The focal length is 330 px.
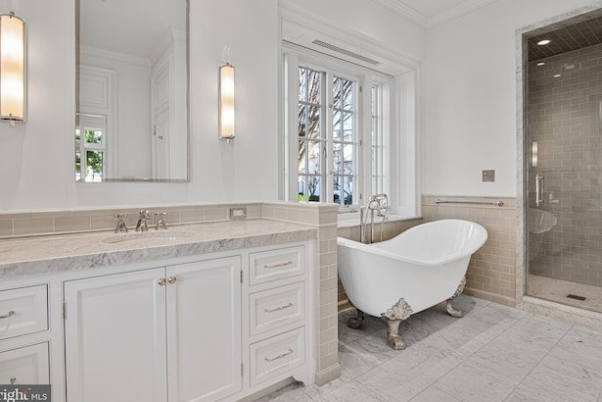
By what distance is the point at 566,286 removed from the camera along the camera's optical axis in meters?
3.09

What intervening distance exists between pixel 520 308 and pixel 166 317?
3.06 metres

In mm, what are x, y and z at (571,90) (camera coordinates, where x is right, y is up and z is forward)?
(2528, 1032, 3087)

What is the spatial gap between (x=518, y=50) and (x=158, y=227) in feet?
11.0

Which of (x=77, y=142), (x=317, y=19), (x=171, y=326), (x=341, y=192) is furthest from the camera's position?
(x=341, y=192)

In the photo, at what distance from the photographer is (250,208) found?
2.26m

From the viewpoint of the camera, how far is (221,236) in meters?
1.54

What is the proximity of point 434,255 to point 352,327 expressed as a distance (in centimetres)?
110

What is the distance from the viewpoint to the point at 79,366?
46.7 inches

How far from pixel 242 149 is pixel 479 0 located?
278 cm

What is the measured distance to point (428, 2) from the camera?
3227mm

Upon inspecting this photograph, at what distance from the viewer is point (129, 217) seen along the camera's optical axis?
1.83m

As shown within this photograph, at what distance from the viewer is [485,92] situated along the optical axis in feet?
10.5

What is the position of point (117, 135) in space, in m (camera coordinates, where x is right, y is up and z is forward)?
(-1.05, 0.37, 1.86)

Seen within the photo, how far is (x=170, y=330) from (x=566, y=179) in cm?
354

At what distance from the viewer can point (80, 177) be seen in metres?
1.75

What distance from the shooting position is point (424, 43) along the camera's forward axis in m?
3.65

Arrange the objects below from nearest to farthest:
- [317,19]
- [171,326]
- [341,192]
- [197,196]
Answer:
[171,326]
[197,196]
[317,19]
[341,192]

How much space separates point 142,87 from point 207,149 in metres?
0.52

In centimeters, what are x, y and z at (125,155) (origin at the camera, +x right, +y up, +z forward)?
(-102, 26, 188)

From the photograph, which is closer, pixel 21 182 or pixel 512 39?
pixel 21 182

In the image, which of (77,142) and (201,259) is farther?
(77,142)
